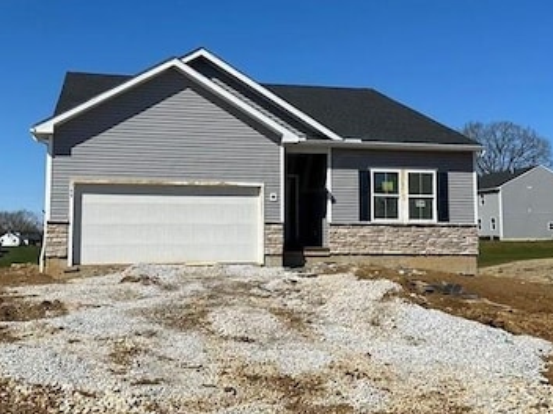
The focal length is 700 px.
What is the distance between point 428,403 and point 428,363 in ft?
5.24

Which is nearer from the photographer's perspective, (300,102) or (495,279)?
(495,279)

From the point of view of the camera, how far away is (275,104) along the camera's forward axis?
63.8 ft

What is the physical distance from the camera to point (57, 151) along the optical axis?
55.3 feet

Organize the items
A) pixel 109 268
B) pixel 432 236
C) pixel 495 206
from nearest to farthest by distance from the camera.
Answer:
pixel 109 268, pixel 432 236, pixel 495 206

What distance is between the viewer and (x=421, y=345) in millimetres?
9418

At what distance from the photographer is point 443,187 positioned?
65.2 feet

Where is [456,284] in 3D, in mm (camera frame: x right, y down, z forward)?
(3773, 1623, 14851)

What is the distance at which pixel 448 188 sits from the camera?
65.3 ft

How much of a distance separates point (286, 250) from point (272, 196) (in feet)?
5.54

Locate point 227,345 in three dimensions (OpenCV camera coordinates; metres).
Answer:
(-0.64, 1.79, 9.13)

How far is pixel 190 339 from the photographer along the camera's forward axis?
9.43m

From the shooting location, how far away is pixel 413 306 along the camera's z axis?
38.6ft

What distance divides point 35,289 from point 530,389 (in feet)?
31.7

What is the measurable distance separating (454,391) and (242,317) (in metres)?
4.24

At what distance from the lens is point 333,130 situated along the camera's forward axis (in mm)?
19361

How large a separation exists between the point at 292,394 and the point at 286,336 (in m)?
2.74

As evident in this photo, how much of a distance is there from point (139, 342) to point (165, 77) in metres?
9.92

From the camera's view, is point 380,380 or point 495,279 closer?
point 380,380

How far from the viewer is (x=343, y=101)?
73.5 ft

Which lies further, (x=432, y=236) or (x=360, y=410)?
(x=432, y=236)

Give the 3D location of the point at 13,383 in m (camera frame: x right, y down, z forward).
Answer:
(-2.62, 1.76, 7.00)

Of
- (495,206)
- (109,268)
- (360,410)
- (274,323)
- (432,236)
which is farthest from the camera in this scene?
(495,206)
